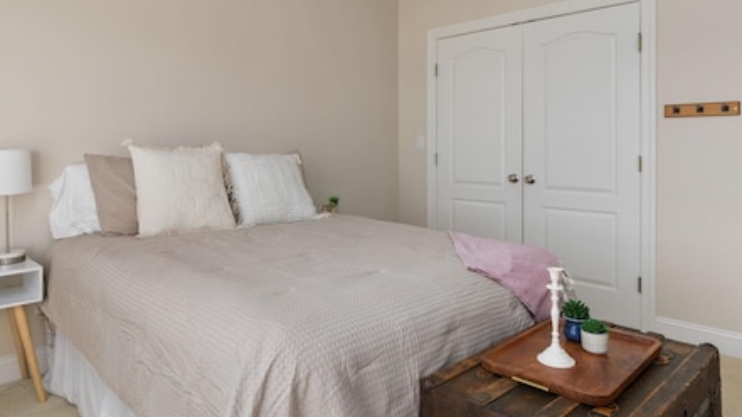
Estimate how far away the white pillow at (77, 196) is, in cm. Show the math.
Endpoints: (74, 162), (74, 236)
Real size: about 36.5 cm
Apparent size = 236 - 162 = 74 px
Focal length: about 510 px
Depth = focal length * real size / apparent size = 510 * 36.5 / 74 = 251.6 cm
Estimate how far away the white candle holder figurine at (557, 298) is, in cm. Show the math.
Endpoints: (556, 266), (555, 369)
Real size: about 27.7 cm
Apparent size = sqrt((556 - 555)^2 + (369 - 266)^2) = 103 px
Depth = focal length * real size / apparent size = 510 * 27.7 / 103 = 137.2 cm
